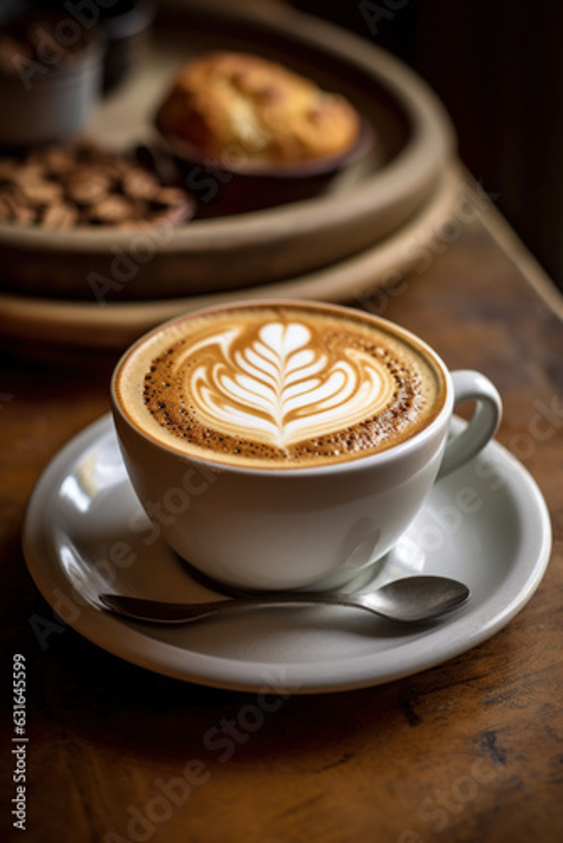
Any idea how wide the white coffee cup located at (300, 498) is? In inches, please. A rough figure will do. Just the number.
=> 4
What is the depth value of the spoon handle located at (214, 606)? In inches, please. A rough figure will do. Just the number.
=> 17
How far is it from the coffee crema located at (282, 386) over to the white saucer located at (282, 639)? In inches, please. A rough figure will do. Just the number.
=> 3
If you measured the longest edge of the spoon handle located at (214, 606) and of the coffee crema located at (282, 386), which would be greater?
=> coffee crema
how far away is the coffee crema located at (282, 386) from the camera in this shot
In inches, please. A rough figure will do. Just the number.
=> 18
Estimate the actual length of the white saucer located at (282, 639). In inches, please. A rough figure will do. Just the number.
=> 6
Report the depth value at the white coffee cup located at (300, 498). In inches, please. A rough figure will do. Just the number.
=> 17
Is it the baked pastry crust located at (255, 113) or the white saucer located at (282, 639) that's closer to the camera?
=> white saucer
